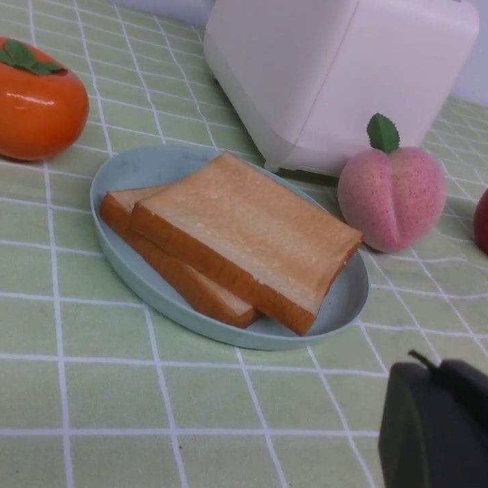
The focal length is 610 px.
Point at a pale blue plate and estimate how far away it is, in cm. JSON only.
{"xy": [133, 170], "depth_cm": 41.5}
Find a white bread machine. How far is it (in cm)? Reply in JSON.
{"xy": [336, 74], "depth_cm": 43.9}
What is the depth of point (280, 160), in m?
0.490
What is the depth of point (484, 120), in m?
0.945
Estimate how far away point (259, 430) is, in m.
0.294
